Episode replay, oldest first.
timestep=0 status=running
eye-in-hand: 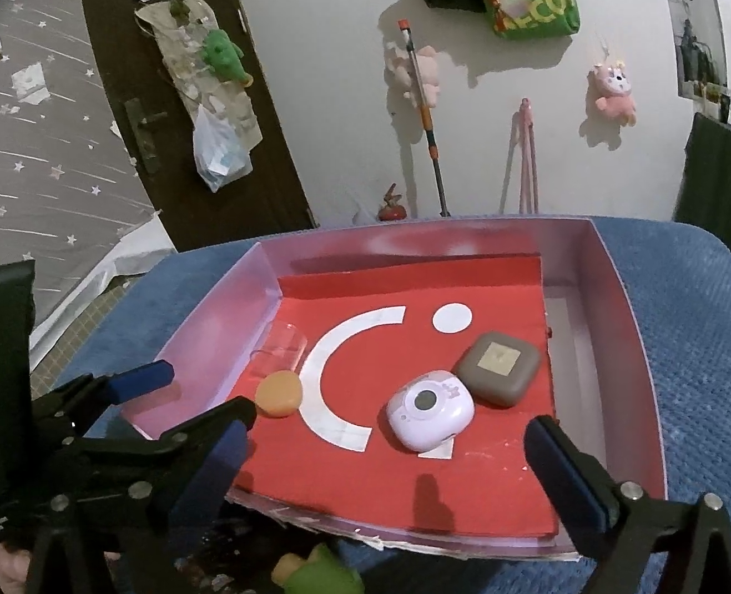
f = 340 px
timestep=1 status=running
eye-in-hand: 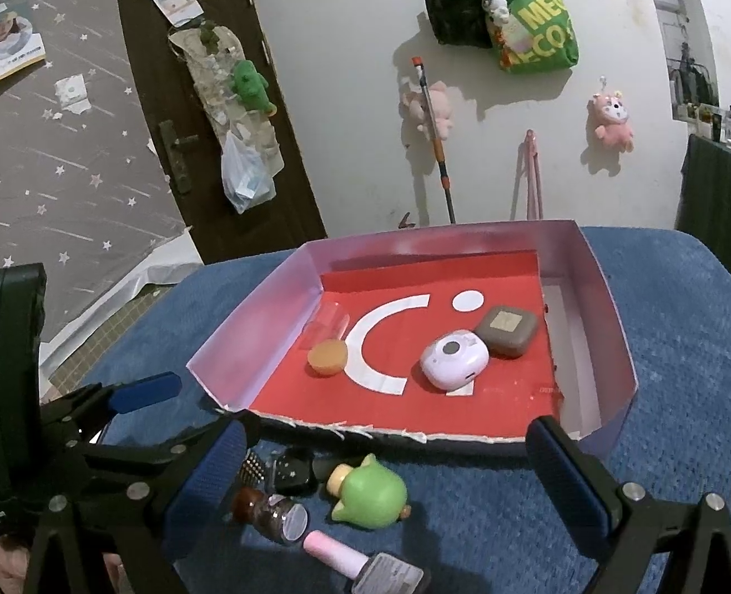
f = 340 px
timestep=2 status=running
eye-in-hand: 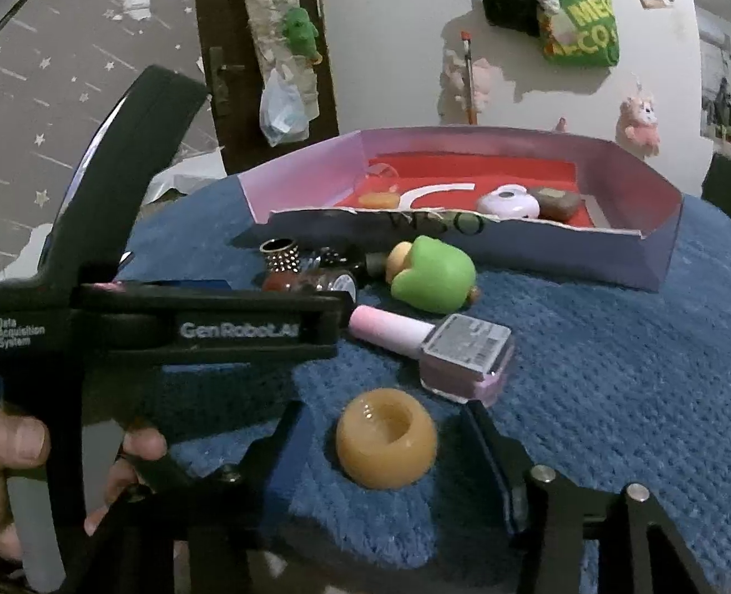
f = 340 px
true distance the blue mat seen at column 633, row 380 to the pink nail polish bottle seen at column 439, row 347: 3.7 inches
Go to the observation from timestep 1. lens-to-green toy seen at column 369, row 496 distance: 6.4 inches
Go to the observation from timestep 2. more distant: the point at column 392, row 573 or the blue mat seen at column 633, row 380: The blue mat seen at column 633, row 380
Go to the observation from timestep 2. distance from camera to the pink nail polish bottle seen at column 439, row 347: 5.1 inches
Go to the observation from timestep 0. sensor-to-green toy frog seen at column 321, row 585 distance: 4.5 inches
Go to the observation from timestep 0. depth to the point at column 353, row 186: 60.8 inches
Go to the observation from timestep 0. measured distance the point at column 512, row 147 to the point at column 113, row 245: 55.0 inches
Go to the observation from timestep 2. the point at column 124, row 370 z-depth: 3.1 inches
